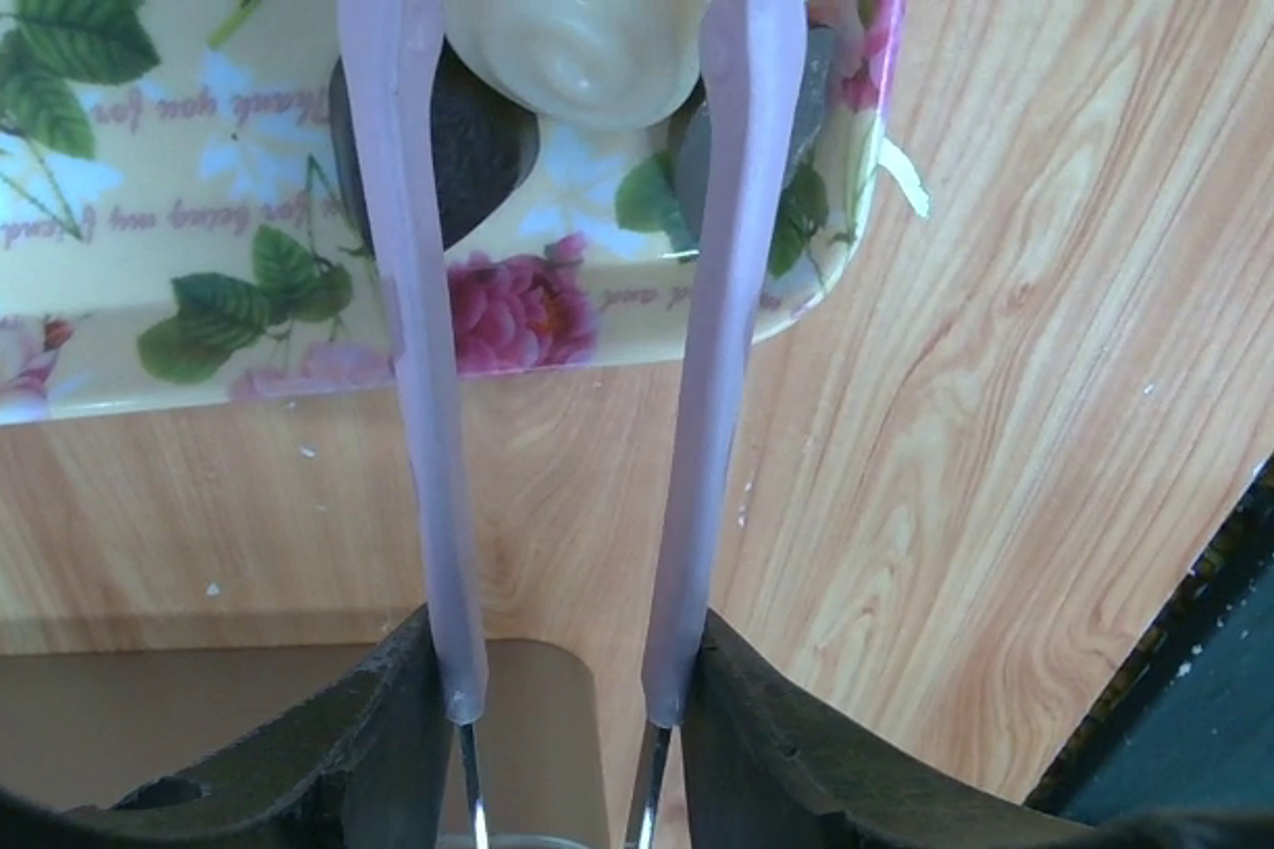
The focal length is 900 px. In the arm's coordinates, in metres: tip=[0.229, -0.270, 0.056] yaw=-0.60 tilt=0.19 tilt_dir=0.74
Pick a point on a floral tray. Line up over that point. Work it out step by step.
Floral tray: at (17, 229)
Spot straight below the gripper: (559, 452)
Offset right in the picture ≈ -0.086 m
Offset up in the picture ≈ 0.051 m
Picture right, in the arm's axes = (cos(yaw), sin(yaw)) = (cos(-0.60), sin(-0.60)) = (0.825, -0.565)
Picture up, in the arm's axes = (-sin(yaw), cos(yaw)) = (0.565, 0.825)
Move = offset right × picture right + offset up × picture up = -0.086 × (0.825, -0.565) + 0.051 × (0.565, 0.825) = (-0.042, 0.091) m
Target = tip + move = (0.229, -0.270) + (-0.042, 0.091) = (0.187, -0.179) m
Length of the move = √((-0.042)² + 0.091²) = 0.100 m
Lined up before the move (within 0.02 m)? 0.100 ≥ 0.02, so no
